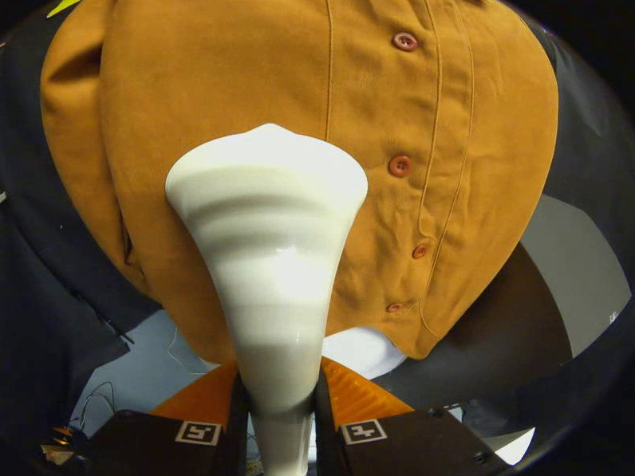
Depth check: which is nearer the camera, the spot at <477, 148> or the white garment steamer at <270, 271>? The white garment steamer at <270, 271>.
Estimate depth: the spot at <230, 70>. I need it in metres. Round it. About 0.10 m.
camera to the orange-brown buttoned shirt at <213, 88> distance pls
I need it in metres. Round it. About 0.11 m.
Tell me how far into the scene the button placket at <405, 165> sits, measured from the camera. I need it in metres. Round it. About 0.15 m.
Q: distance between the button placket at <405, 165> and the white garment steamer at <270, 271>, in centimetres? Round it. About 11 cm.
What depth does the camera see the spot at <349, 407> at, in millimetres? About 81 mm.
